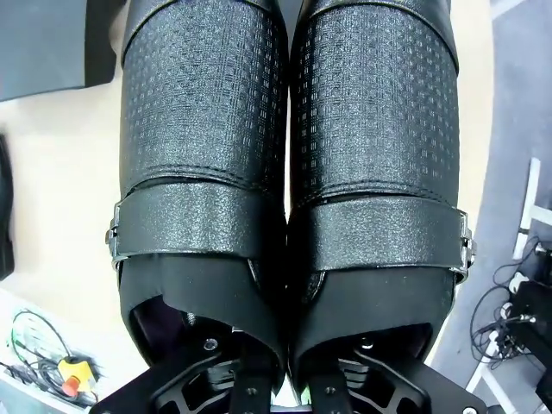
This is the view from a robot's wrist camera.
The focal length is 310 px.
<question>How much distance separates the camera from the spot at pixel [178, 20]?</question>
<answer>10.5 centimeters</answer>
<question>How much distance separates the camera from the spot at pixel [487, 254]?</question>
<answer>126.9 centimeters</answer>
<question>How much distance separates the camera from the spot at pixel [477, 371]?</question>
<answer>138.1 centimeters</answer>
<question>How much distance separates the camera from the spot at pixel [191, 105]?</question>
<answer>10.8 centimeters</answer>
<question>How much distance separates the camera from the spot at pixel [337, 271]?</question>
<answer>10.1 centimeters</answer>
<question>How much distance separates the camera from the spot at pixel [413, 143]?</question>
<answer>10.4 centimeters</answer>
